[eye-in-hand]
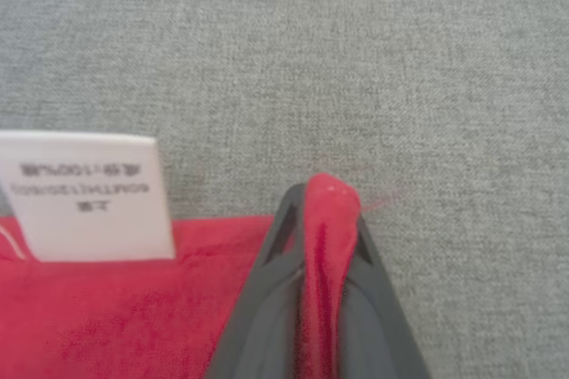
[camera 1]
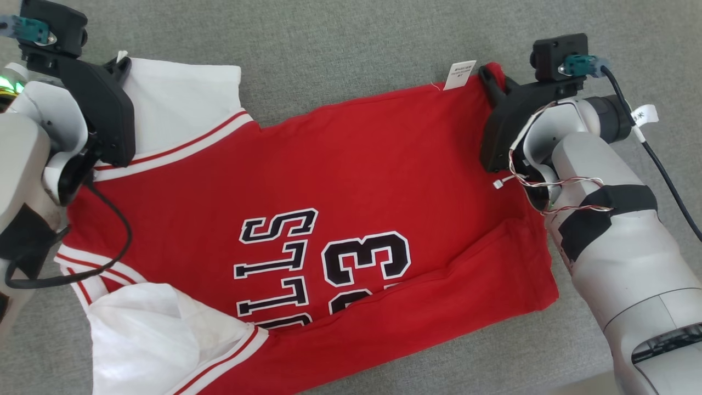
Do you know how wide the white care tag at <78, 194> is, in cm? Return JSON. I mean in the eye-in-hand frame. {"value_cm": 2.7}
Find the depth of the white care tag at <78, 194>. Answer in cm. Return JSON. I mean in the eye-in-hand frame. {"value_cm": 7.7}
